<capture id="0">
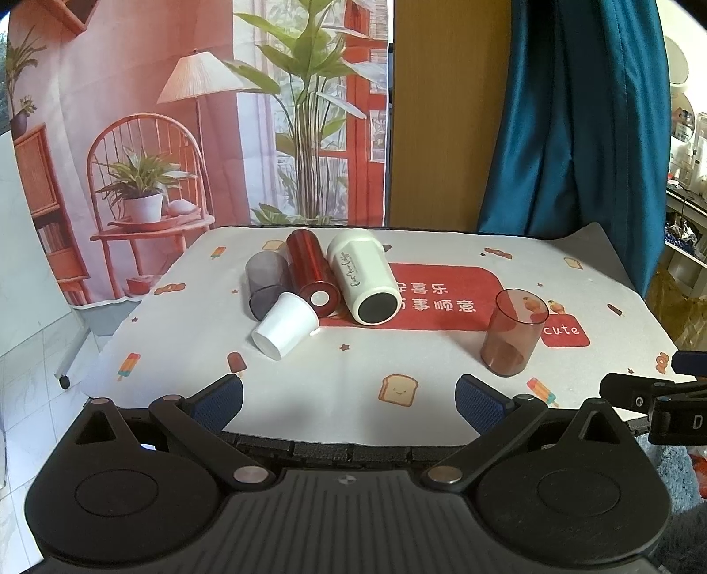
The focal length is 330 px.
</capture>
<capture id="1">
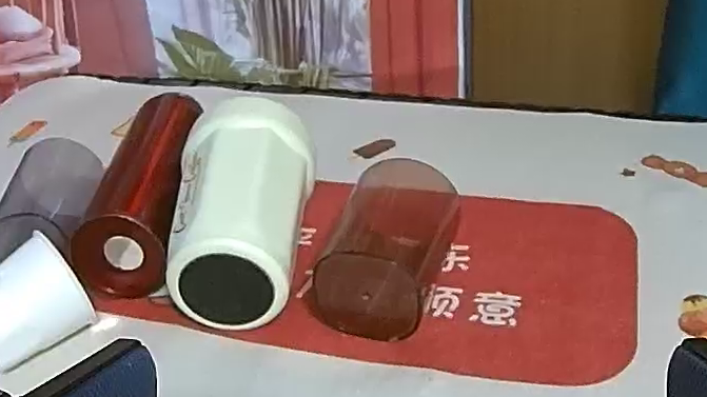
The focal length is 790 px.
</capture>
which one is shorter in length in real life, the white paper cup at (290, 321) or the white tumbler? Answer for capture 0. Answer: The white paper cup.
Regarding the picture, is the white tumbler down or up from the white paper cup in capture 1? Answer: Up.
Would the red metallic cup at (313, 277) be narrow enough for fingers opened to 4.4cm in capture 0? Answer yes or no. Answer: No.
